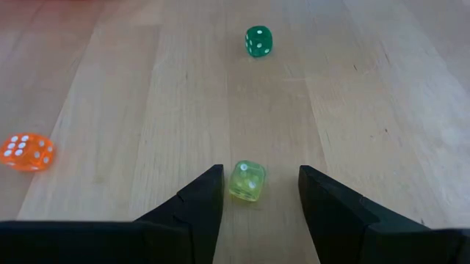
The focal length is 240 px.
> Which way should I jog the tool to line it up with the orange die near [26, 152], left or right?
left
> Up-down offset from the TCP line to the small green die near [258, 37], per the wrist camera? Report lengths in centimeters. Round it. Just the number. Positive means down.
-6
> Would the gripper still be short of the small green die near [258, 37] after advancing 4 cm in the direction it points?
Yes
